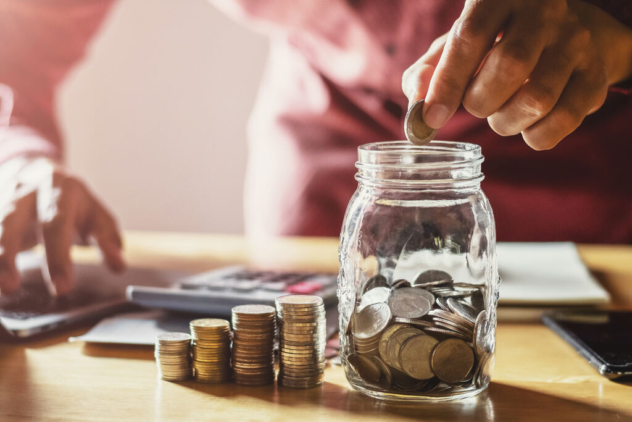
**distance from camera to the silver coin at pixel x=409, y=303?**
51.4 centimetres

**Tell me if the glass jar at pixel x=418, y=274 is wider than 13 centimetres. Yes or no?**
no

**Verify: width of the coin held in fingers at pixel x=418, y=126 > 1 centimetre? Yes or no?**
yes

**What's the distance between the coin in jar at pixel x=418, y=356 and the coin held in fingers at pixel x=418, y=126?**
11.8 centimetres

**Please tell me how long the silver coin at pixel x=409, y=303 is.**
2.2 centimetres

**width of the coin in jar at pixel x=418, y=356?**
2.2 centimetres

